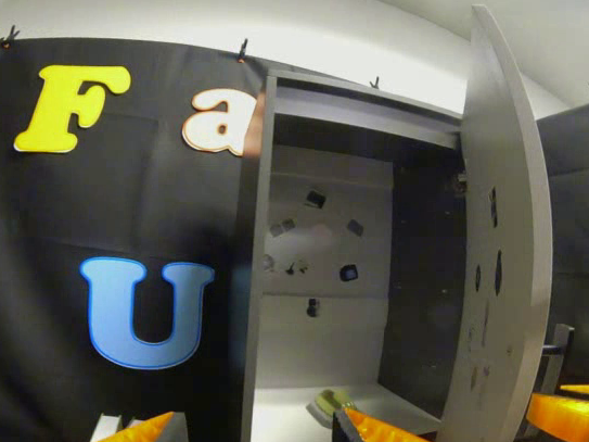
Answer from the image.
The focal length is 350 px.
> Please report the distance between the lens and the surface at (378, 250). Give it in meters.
Depth: 0.842 m.
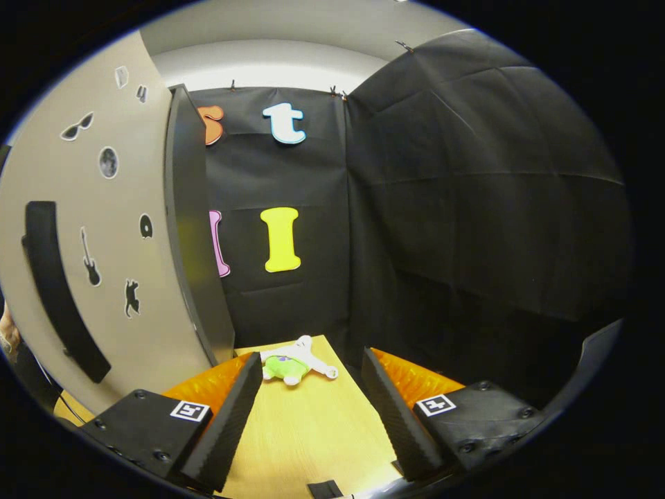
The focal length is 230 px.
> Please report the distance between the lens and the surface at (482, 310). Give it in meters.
Depth: 0.492 m.
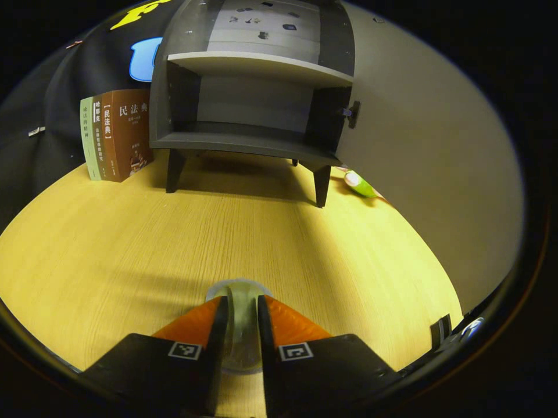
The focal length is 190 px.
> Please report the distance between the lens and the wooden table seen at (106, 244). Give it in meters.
Depth: 0.182 m.
